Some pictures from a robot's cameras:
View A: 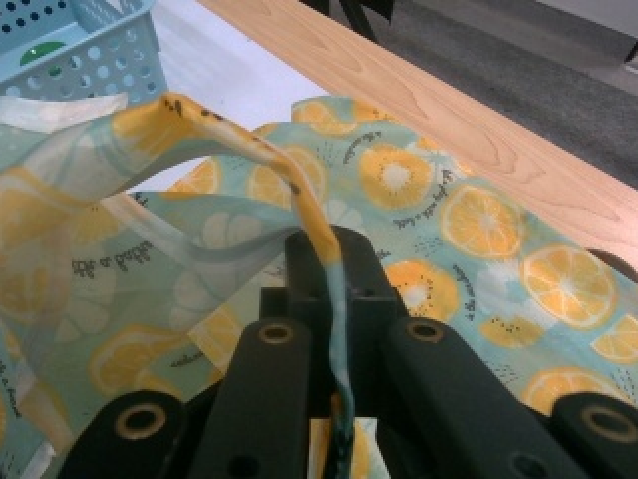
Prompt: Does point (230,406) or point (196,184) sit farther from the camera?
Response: point (196,184)

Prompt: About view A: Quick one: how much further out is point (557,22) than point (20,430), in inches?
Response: 49.9

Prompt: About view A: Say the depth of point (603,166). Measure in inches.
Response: 44.2

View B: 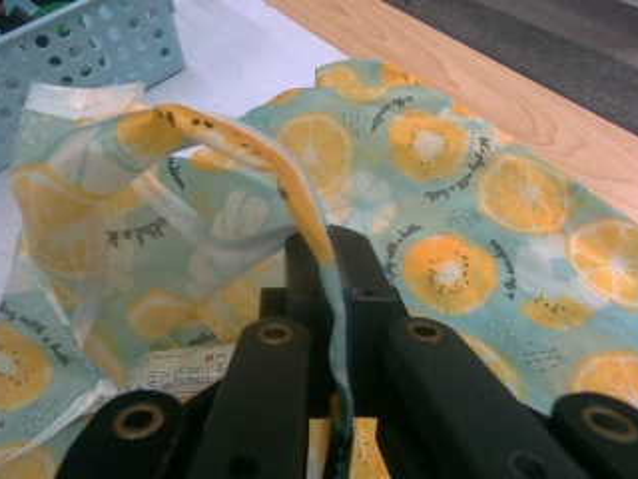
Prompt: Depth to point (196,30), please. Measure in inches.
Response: 14.6

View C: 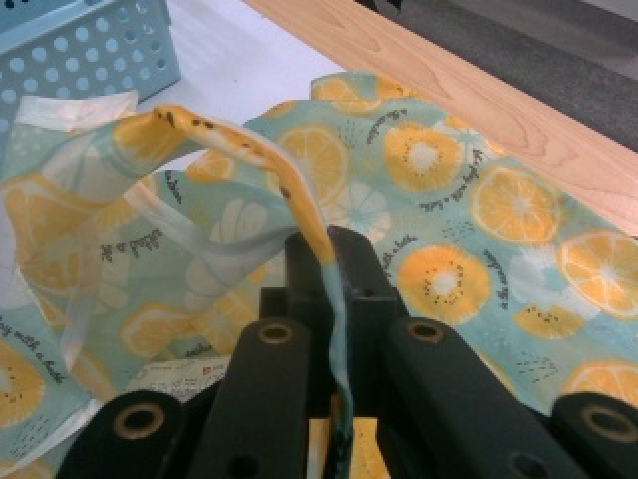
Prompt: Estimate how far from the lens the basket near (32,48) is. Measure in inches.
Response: 9.9

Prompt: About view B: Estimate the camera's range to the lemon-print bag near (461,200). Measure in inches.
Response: 10.0

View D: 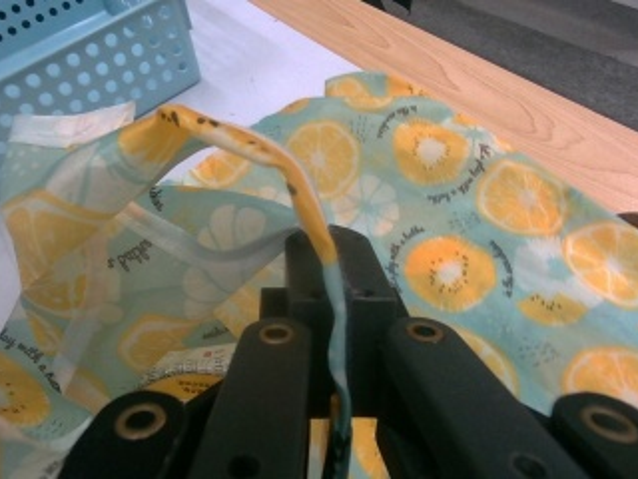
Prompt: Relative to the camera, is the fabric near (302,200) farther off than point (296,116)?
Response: No.

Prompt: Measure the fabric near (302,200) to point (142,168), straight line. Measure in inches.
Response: 2.0

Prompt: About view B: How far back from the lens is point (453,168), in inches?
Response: 10.1

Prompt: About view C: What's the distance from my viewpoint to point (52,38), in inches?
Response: 10.1

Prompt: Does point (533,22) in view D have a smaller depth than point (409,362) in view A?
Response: No.

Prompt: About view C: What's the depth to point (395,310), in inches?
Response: 3.1

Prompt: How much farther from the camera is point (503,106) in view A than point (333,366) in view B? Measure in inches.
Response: 46.3

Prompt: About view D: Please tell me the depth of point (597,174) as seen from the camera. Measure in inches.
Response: 12.2

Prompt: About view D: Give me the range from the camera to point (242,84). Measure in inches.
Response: 14.3

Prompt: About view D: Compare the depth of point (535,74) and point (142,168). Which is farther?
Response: point (535,74)

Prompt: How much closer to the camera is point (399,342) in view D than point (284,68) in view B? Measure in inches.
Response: 10.7

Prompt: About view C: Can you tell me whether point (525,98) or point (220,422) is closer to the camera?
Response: point (220,422)

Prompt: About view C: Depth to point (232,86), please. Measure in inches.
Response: 13.5

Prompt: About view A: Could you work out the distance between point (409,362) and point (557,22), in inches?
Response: 67.8

